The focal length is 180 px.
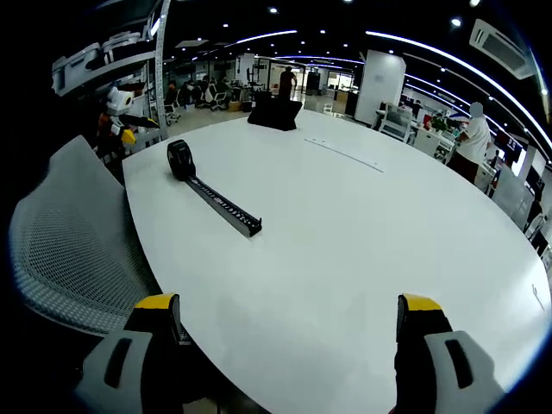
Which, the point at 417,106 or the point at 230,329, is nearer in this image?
the point at 230,329

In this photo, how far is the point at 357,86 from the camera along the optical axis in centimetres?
413.4

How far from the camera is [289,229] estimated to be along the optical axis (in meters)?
0.291

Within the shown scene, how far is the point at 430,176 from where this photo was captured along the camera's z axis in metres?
0.558

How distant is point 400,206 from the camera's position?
0.370 m

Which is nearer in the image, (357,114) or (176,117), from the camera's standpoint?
(176,117)

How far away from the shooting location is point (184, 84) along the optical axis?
12.605 feet

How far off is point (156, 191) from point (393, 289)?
49.4cm

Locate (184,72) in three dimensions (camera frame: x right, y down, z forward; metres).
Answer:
(-3.053, -4.341, 3.799)

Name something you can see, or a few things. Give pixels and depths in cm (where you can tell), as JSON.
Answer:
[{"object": "grey mesh chair", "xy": [69, 250]}, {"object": "tape measure", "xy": [179, 159], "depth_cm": 34.7}]

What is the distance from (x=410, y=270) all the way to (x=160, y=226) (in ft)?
1.415

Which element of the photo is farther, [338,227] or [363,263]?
[338,227]

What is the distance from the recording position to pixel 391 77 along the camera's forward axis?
3248 millimetres

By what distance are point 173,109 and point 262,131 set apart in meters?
4.384

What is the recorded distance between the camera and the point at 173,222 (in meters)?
0.282

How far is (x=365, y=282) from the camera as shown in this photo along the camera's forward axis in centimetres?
22.4

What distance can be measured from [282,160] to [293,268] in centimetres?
32.4

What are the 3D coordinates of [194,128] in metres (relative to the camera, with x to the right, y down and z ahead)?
(-1.706, -1.608, 2.991)
